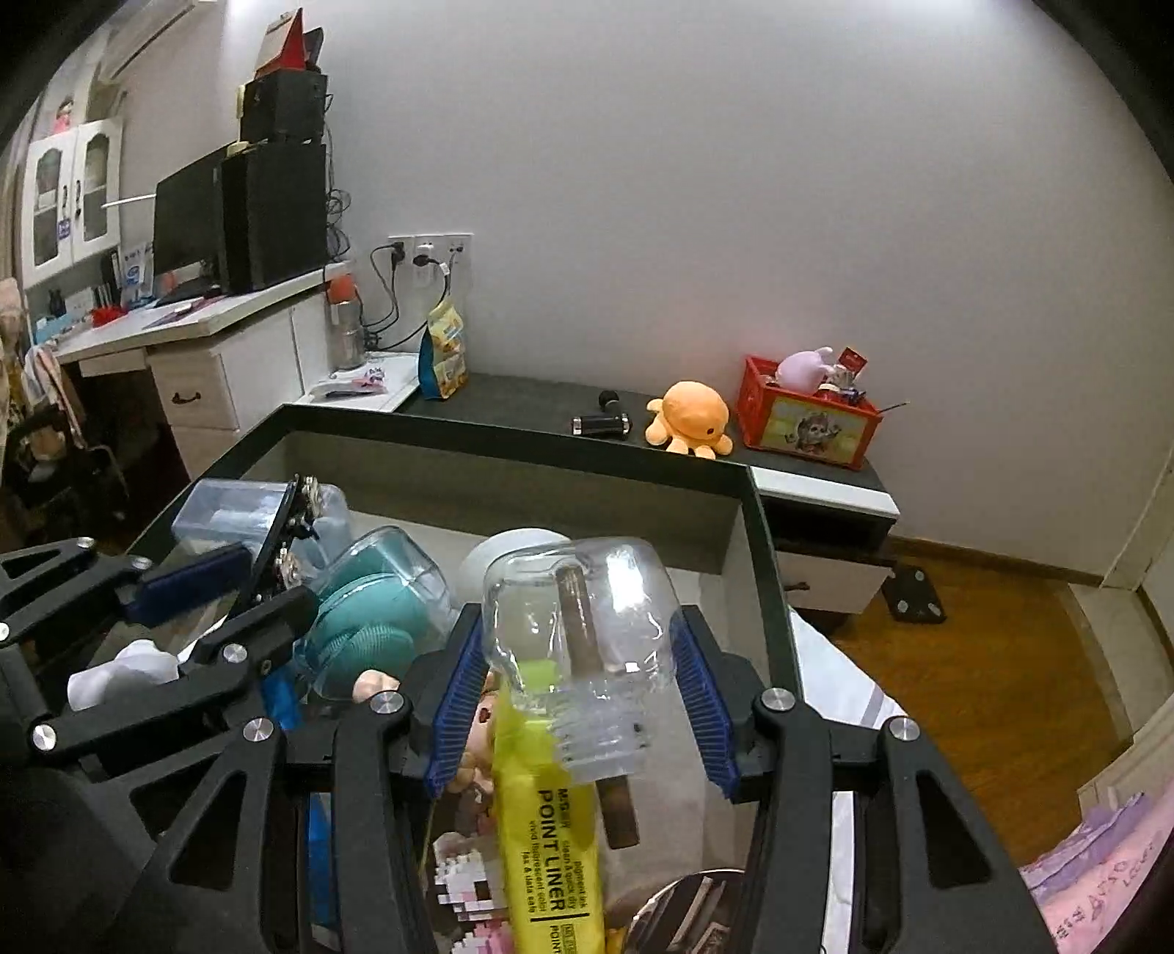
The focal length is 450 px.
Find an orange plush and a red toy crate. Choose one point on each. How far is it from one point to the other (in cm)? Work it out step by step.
Orange plush: at (690, 412), depth ≈ 87.6 cm
Red toy crate: at (776, 419), depth ≈ 93.5 cm
Gap across the image ≈ 21.9 cm
Depth gap = 93.5 − 87.6 = 5.9 cm
Total distance = √(gap across the image² + depth gap²) = √(21.9² + 5.9²) = 22.7 cm
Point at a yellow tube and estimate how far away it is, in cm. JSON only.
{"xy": [544, 813], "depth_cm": 9.2}
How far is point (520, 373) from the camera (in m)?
1.181
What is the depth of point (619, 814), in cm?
7.9
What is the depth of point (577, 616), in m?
0.109
